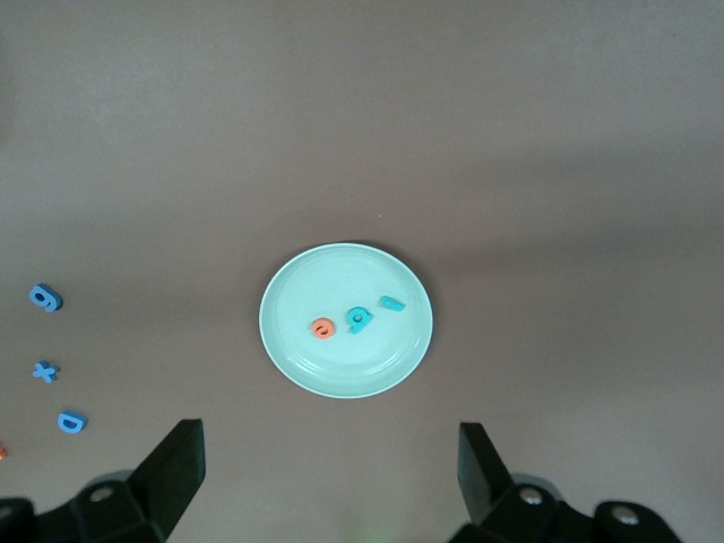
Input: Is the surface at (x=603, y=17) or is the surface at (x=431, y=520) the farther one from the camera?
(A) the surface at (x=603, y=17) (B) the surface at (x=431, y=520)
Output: (B)
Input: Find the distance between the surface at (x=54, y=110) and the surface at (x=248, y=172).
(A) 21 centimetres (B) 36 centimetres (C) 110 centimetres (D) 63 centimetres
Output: (A)
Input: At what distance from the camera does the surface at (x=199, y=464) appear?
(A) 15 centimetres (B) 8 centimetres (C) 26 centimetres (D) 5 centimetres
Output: (A)
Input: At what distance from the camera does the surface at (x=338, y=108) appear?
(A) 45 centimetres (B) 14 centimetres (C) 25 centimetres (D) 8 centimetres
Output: (A)
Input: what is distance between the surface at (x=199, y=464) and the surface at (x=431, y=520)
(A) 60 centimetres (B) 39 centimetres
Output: (A)
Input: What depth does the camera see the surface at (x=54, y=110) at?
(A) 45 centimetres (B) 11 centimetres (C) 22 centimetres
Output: (A)
